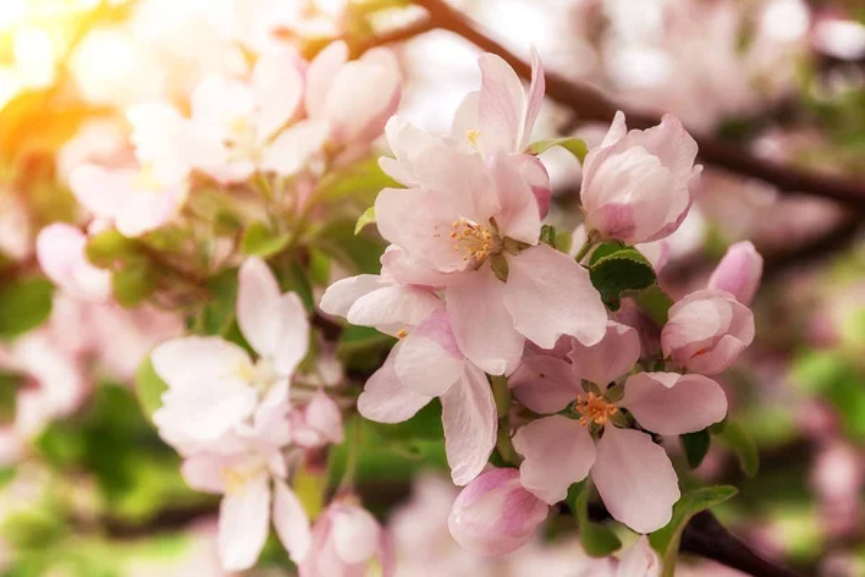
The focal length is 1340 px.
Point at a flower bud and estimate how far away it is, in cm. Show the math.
Pixel: (639, 182)
Endpoints: (600, 237), (681, 123)
Span in pixels = sqrt((681 - 600)**2 + (237 - 123)**2) = 140 px
Physical span ~ 2.5 cm
Distance = focal length * physical span / span in pixels = 1340 * 2.5 / 140 = 23.9 cm
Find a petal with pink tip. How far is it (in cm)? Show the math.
Pixel: (469, 424)
Endpoints: (464, 483), (472, 365)
Span in pixels = sqrt((472 - 464)**2 + (483 - 365)**2) = 118 px
Physical span ~ 2.2 cm
Distance = focal length * physical span / span in pixels = 1340 * 2.2 / 118 = 25.0 cm
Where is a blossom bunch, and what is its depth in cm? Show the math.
Pixel: (542, 315)
Endpoints: (482, 59), (637, 531)
Span in pixels = sqrt((637 - 482)**2 + (531 - 59)**2) = 497 px
Physical span ~ 9.1 cm
Distance = focal length * physical span / span in pixels = 1340 * 9.1 / 497 = 24.5 cm
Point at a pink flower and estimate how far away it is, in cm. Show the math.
Pixel: (617, 447)
Endpoints: (515, 394), (720, 420)
Span in pixels = sqrt((720 - 515)**2 + (420 - 394)**2) = 207 px
Physical span ~ 3.8 cm
Distance = focal length * physical span / span in pixels = 1340 * 3.8 / 207 = 24.6 cm
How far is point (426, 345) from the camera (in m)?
0.24
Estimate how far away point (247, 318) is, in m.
0.31
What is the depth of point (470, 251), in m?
0.24
